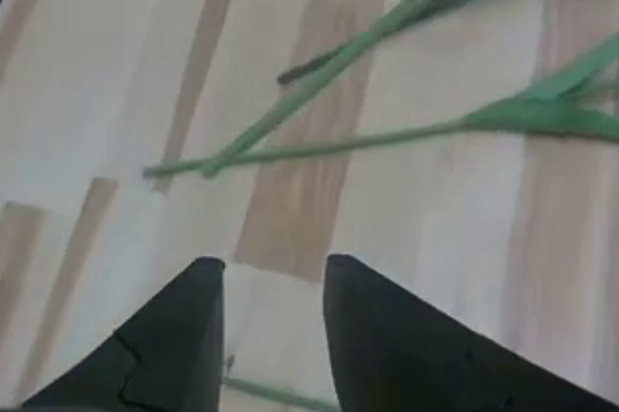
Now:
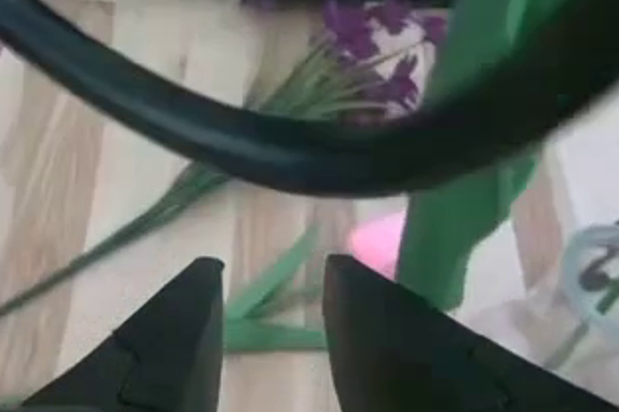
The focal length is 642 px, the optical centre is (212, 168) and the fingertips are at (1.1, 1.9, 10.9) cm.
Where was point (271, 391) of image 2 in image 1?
[574, 182]
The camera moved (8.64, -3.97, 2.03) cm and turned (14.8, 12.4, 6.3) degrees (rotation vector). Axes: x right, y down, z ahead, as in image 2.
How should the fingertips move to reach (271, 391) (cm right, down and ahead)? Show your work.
Same point in image 1: (574, 182)
Lens distortion: small
Without the rotation = (574, 182) rotated by (-14.8, -12.4, -6.3) degrees = (424, 313)
Disparity in x = 424 - 271 = 153 px
Pixels from centre = 424 - 212 = 212 px
Depth = (focal length * move right - pixels from centre * move ahead) / disparity = (642 * 8.64 - 212 * 2.03) / 153 = (5546.88 - 430.36) / 153 = 5116.52 / 153 = 33.4 cm
Right of the camera = (x - centre x) * depth / focal length = (271 - 212) * 33.4 / 642 = 3.1 cm
Down from the camera = (y - centre y) * depth / focal length = (391 - 168) * 33.4 / 642 = 11.6 cm
Offset = (right, down, depth) - fingertips = (3.1, 11.6, 33.4) - (1.1, 1.9, 10.9) = (2.0, 9.7, 22.5) cm
Is that point where the fingertips would close? no
